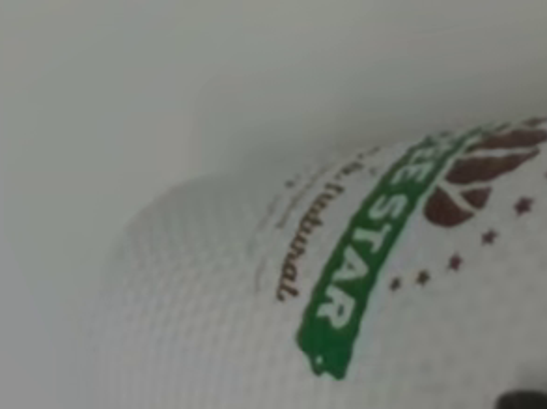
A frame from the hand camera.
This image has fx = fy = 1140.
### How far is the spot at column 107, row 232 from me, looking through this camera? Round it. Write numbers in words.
twenty-nine centimetres

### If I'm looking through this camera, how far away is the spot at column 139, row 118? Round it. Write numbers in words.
twenty-eight centimetres

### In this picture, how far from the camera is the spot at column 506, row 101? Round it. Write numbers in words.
twenty-two centimetres

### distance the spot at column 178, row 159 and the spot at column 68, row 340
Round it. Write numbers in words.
six centimetres

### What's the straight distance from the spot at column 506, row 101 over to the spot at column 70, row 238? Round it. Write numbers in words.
thirteen centimetres

